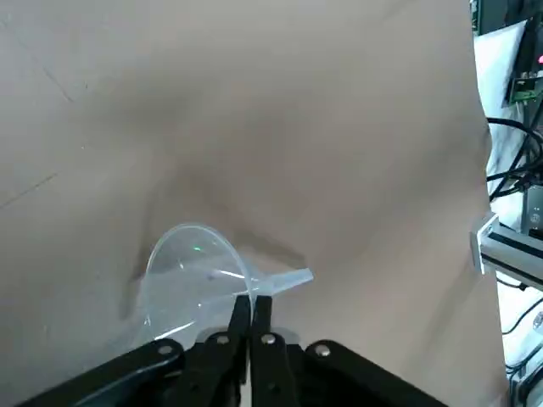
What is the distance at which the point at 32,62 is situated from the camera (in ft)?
0.48

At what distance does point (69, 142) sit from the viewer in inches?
6.48

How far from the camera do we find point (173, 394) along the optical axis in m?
0.08

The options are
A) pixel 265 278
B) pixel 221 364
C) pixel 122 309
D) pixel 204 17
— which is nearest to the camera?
pixel 221 364

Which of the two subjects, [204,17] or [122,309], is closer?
[204,17]

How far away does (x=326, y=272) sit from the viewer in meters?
0.29

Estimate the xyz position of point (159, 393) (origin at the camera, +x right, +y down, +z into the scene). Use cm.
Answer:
(-2.7, 4.4, 7.7)

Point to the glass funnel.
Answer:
(191,276)

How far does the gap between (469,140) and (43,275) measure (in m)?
0.38

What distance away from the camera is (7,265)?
16.8cm

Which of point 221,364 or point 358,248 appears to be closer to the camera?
point 221,364

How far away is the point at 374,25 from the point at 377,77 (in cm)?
3.6

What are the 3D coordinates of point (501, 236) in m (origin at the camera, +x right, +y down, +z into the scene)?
(0.272, 0.033, 0.388)

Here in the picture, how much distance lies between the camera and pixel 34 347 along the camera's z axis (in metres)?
0.19

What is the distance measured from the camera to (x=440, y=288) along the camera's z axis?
1.312ft

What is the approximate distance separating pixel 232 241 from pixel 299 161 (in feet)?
0.25

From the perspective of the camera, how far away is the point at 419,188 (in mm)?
318

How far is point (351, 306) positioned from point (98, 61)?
0.29m
